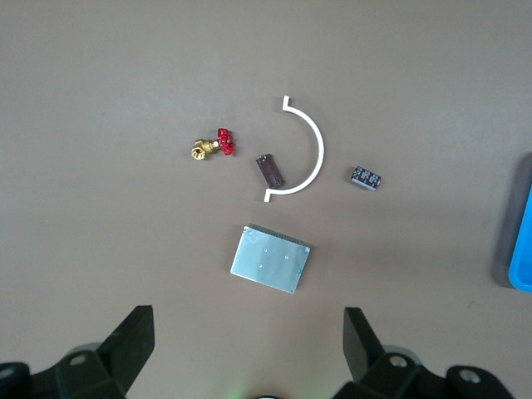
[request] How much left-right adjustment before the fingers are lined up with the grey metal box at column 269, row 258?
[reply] Right: 1.2 centimetres.
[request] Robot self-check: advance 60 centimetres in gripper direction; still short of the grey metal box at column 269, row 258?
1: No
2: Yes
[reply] 1
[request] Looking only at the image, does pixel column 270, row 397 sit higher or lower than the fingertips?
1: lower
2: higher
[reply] 1
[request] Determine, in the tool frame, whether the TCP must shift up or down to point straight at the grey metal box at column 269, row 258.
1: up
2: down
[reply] 2
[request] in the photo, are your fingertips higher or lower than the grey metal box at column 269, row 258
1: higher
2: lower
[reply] 2
